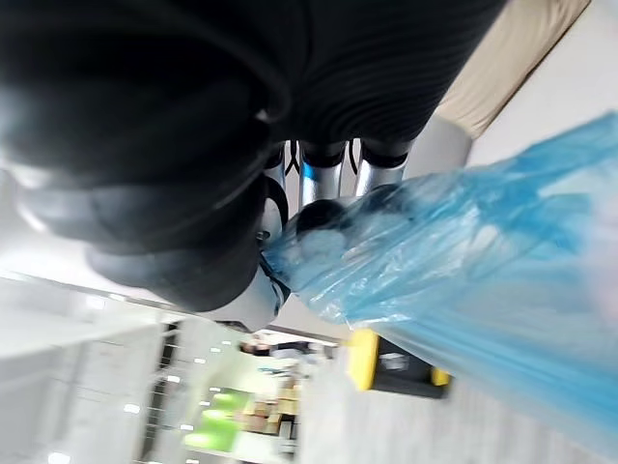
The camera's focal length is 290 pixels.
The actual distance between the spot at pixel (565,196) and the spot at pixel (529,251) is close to 2.9 cm.
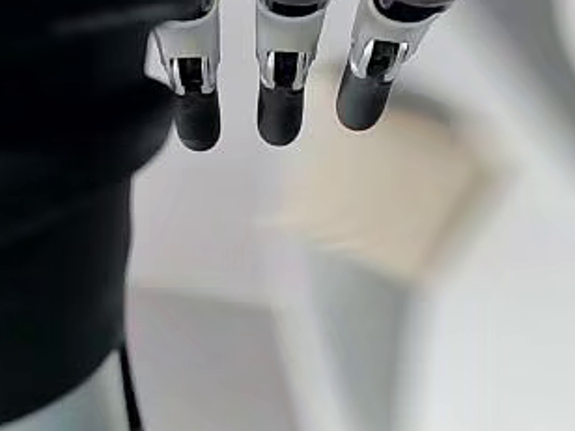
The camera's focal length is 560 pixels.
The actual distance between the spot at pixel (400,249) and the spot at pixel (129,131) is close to 96.8 cm.
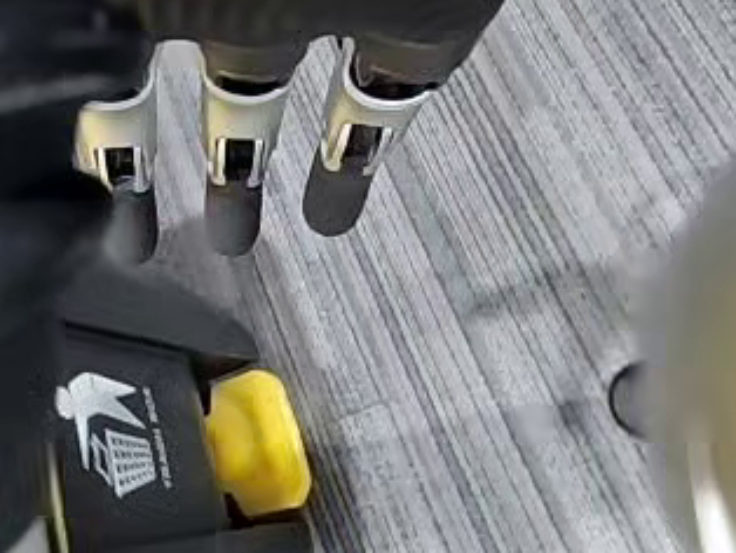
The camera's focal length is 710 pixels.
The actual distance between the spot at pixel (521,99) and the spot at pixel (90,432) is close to 44.9 cm.
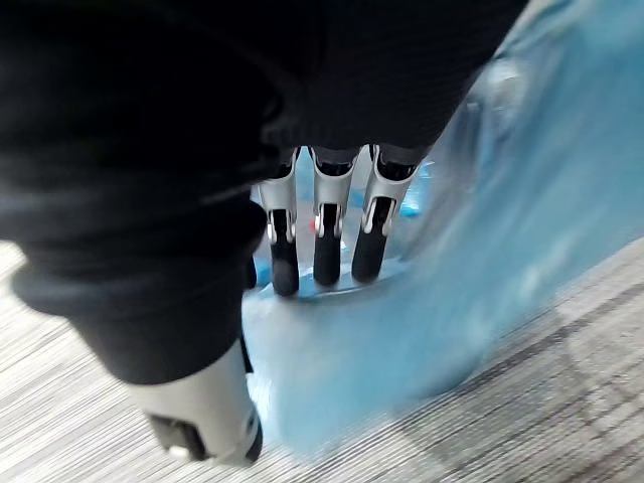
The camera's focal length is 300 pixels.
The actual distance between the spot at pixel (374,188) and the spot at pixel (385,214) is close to 1.6 cm.
